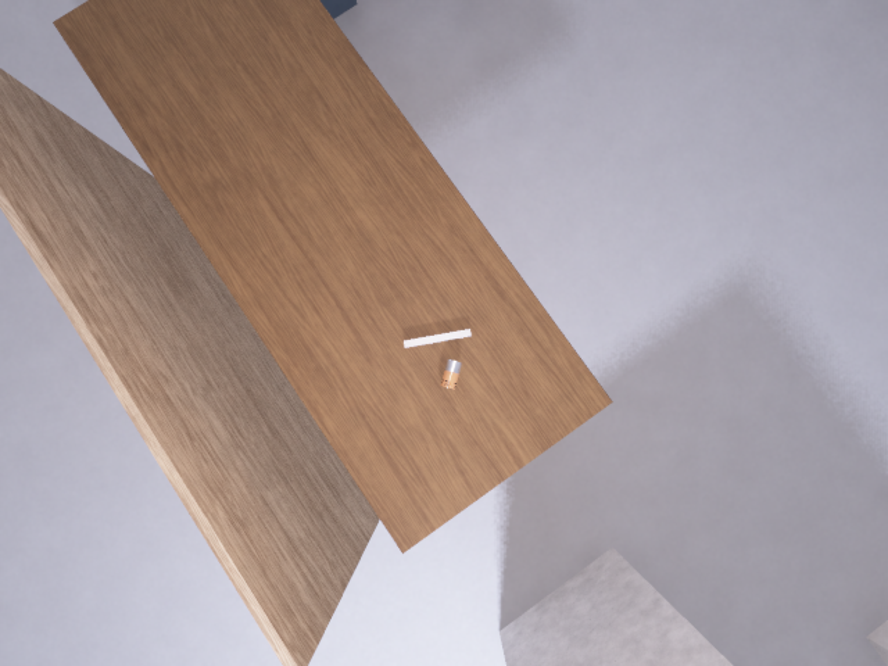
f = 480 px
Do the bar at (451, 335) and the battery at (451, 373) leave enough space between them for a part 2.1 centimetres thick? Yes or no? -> Yes.
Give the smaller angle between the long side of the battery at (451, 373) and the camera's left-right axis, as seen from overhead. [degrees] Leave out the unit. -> 74
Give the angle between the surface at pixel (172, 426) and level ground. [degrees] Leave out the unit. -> 90
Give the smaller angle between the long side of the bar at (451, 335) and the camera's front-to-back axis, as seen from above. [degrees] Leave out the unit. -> 82
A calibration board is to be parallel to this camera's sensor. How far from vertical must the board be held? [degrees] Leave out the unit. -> 84
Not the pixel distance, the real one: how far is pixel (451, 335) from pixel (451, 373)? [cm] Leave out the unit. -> 8.9
